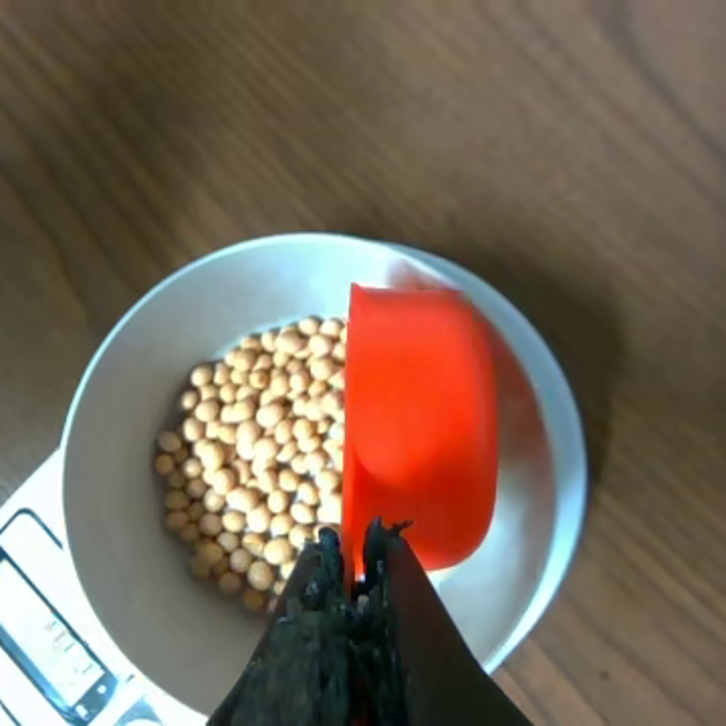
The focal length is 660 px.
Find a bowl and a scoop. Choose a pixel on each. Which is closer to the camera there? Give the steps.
Bowl: at (273, 281), depth ≈ 18.0 cm
Scoop: at (420, 450), depth ≈ 12.2 cm
Compare the depths: 12.2 < 18.0
Closer: scoop
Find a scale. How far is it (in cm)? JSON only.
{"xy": [13, 632], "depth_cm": 22.2}
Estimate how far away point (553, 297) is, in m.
0.243
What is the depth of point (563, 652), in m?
0.225
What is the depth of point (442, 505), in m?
0.122
